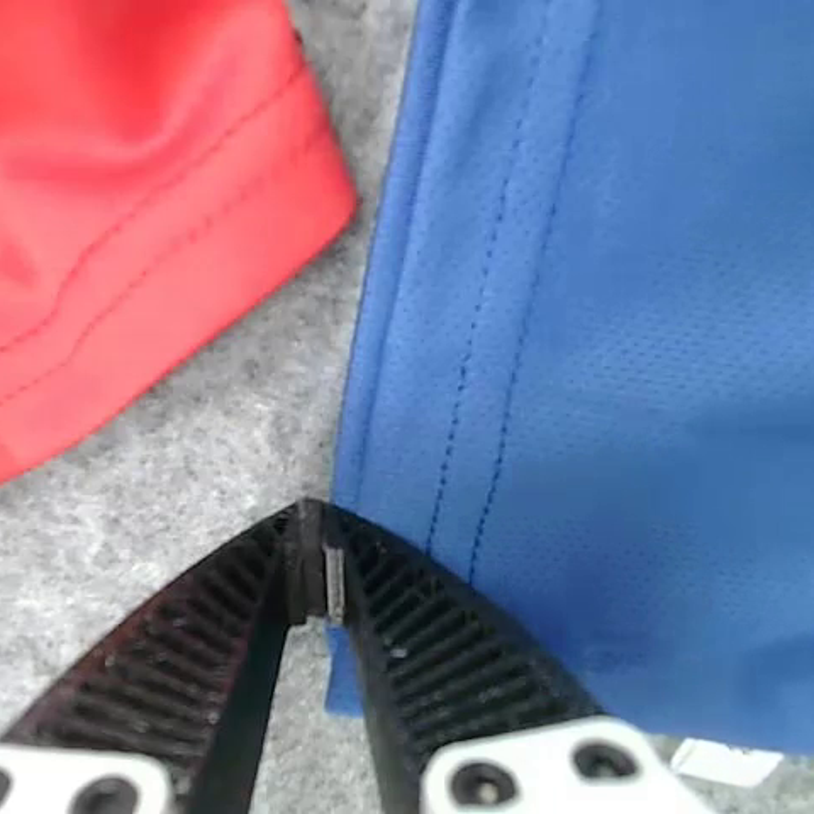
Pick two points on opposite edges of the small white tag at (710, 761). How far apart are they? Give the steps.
Physical span ≈ 1.9 cm
Edges: (674, 755), (773, 772)
Span in pixels = √((773 − 674)² + (772 − 755)²) = 100 px
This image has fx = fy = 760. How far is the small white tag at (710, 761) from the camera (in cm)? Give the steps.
Distance from the camera = focal length × physical span ÷ span in pixels = 760 × 1.9 ÷ 100 = 14.4 cm
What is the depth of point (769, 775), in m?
0.14
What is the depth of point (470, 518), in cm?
11.6
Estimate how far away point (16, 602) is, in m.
0.13
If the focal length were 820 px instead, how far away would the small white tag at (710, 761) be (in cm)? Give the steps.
Distance from the camera = focal length × physical span ÷ span in pixels = 820 × 1.9 ÷ 100 = 15.6 cm
